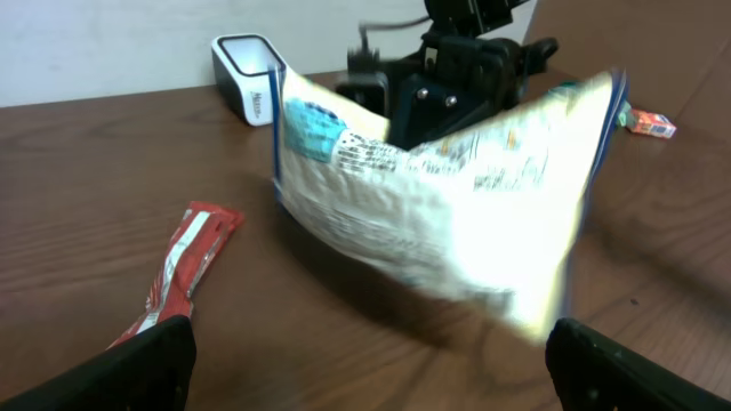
Whether the red packet located at (209, 223) is to the gripper's right.
no
Tell me how much farther the gripper must advance to line up with the red packet located at (209, 223).
It's 0.243 m.
